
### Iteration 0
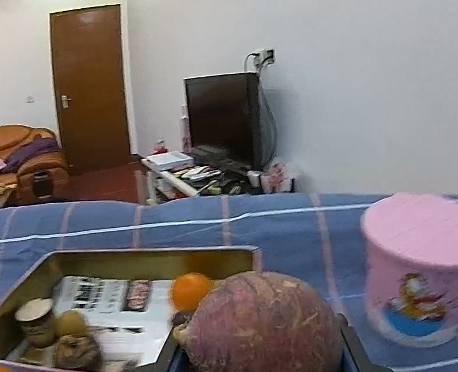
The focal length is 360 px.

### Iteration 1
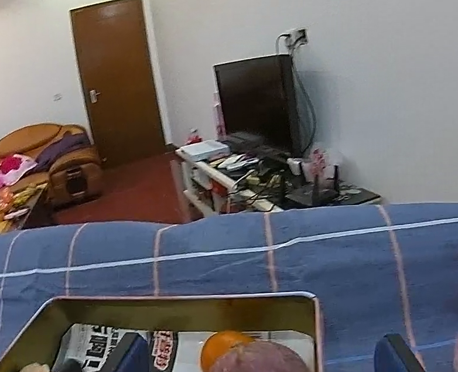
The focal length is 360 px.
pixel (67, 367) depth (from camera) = 0.5 ft
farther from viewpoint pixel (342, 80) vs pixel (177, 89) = Pixel (177, 89)
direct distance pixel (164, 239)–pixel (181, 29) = 10.5 ft
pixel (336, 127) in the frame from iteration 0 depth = 4.3 ft
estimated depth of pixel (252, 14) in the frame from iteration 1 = 6.1 ft
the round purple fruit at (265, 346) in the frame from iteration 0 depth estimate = 0.3 ft
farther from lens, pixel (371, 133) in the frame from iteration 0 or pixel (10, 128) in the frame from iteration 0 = Pixel (10, 128) in the frame from iteration 0
